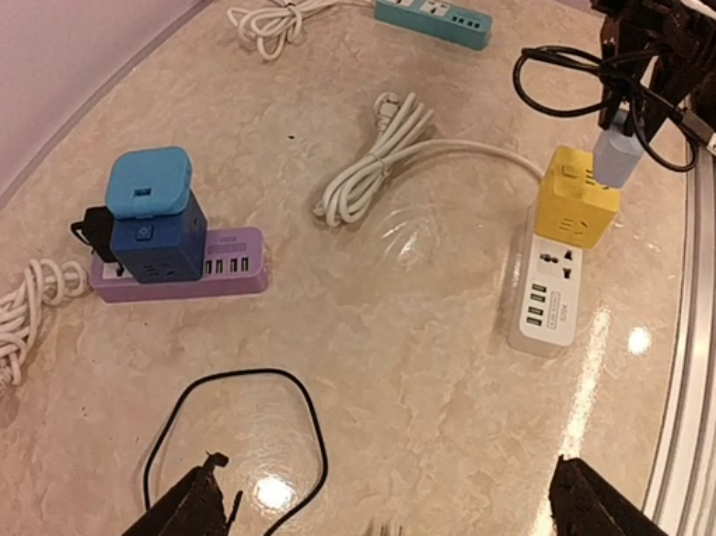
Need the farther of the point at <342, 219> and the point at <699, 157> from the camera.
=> the point at <699, 157>
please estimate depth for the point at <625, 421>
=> 36.4 cm
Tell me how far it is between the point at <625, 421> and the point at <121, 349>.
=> 43.5 cm
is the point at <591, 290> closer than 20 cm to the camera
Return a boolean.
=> false
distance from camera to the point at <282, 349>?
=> 39.7 cm
